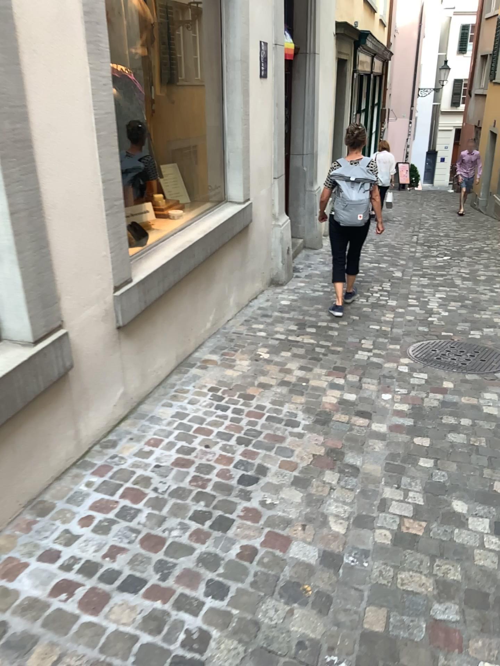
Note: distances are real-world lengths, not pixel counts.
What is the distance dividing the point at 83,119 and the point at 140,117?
1503mm

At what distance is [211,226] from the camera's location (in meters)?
3.95

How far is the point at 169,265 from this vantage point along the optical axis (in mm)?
3242

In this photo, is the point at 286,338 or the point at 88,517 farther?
the point at 286,338

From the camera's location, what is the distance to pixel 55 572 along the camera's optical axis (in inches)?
75.4

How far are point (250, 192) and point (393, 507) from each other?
3192 millimetres

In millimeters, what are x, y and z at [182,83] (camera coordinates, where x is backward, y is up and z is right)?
(-4484, 1953, -536)

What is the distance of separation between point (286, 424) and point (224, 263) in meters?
1.73

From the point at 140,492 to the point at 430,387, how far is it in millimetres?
2020

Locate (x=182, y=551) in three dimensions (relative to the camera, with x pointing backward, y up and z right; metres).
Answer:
(-2.05, -0.83, -0.25)

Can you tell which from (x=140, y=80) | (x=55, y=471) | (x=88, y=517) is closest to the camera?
(x=88, y=517)

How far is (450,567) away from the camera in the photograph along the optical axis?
2.05 metres

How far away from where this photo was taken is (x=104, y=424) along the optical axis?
2.75m

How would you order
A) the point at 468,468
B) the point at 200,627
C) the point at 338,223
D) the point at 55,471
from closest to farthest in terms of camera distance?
the point at 200,627 < the point at 55,471 < the point at 468,468 < the point at 338,223

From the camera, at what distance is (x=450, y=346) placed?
4266 mm

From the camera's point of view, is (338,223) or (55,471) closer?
(55,471)

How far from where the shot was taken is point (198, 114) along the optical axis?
457 centimetres

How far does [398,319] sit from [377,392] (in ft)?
4.93

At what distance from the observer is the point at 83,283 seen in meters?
2.45

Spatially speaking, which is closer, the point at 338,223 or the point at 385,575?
the point at 385,575

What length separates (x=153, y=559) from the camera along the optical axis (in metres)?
2.00

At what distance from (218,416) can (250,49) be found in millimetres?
3085

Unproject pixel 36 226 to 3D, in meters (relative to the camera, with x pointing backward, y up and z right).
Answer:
(-2.08, 0.37, -0.79)
